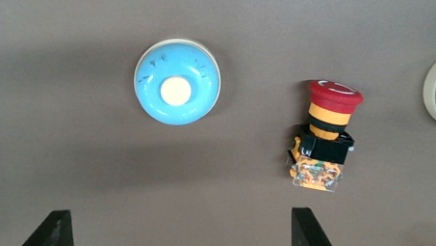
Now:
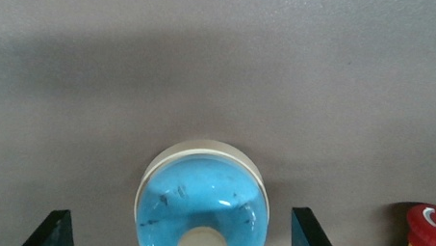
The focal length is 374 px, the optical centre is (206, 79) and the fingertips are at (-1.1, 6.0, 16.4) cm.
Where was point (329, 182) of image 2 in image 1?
[259, 67]
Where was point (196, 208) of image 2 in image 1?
[172, 66]
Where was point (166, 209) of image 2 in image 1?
[154, 68]
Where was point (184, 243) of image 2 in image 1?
[164, 85]
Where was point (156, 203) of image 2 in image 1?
[148, 66]
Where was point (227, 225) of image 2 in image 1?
[191, 76]
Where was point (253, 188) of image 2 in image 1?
[207, 58]
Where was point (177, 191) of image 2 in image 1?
[161, 58]
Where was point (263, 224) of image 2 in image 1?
[214, 80]
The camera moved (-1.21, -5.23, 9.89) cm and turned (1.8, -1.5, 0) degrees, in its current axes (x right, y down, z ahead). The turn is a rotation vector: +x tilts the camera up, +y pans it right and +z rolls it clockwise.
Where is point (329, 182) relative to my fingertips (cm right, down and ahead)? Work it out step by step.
Same point in image 1: (259, 67)
Lens distortion: small
Without the rotation = (259, 67) rotated by (-1.8, 1.5, 0) degrees = (269, 79)
Parallax in y = 79 - 182 = -103 px
Pixels from centre = 79 - 79 = 0 px
Depth = (focal length · move down - pixels from centre · move ahead) / parallax = (374 · (-5.23) - 0 · 9.89) / (-103) = (-1956.02 - 0) / (-103) = -1956.02 / (-103) = 19.0 cm
Right of the camera = (x - centre x) · depth / focal length = (329 - 206) · 19.0 / 374 = 6.2 cm
Down from the camera = (y - centre y) · depth / focal length = (182 - 79) · 19.0 / 374 = 5.2 cm
Offset = (right, down, depth) - fingertips = (6.2, 5.2, 19.0) - (-1.1, 6.0, 16.4) = (7.3, -0.8, 2.6) cm
Between the fingers? no
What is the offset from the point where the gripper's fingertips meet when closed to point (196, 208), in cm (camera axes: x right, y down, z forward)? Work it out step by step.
Same point in image 1: (172, 66)
Lens distortion: small
Without the rotation = (172, 66) rotated by (-1.8, 1.5, 0) degrees = (182, 78)
Parallax in y = 78 - 208 = -130 px
Pixels from centre = 78 - 79 = -1 px
Depth = (focal length · move down - pixels from centre · move ahead) / parallax = (374 · (-5.23) - (-1) · 9.89) / (-130) = (-1956.02 - (-9.89)) / (-130) = -1946.13 / (-130) = 15.0 cm
Right of the camera = (x - centre x) · depth / focal length = (196 - 206) · 15.0 / 374 = -0.4 cm
Down from the camera = (y - centre y) · depth / focal length = (208 - 79) · 15.0 / 374 = 5.2 cm
Offset = (right, down, depth) - fingertips = (-0.4, 5.2, 15.0) - (-1.1, 6.0, 16.4) = (0.7, -0.8, -1.4) cm
Between the fingers? yes
